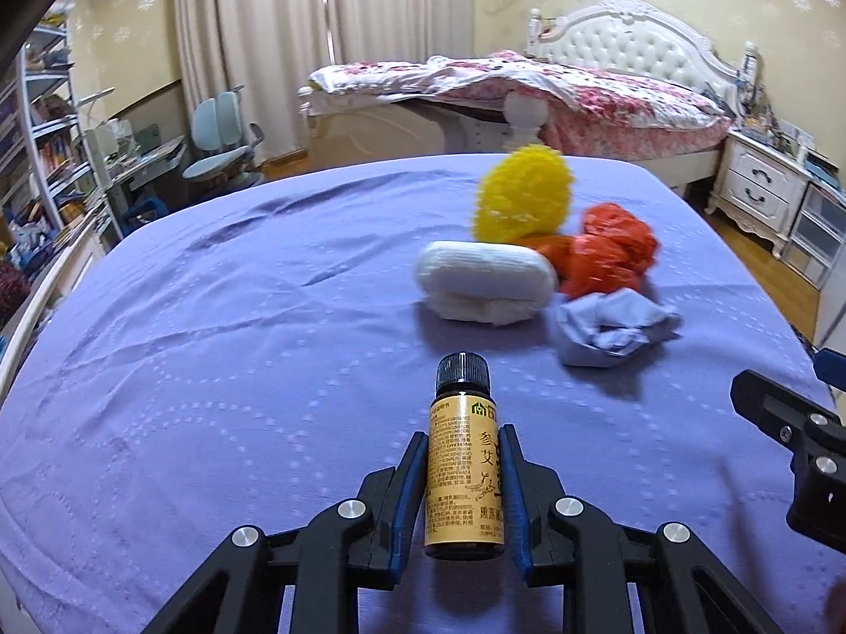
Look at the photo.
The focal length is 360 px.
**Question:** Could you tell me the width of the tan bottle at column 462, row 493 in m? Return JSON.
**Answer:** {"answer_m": 0.021}

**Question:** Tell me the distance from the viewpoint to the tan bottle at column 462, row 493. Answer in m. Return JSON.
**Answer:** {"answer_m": 0.094}

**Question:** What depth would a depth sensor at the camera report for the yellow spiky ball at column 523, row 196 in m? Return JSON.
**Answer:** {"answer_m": 0.191}

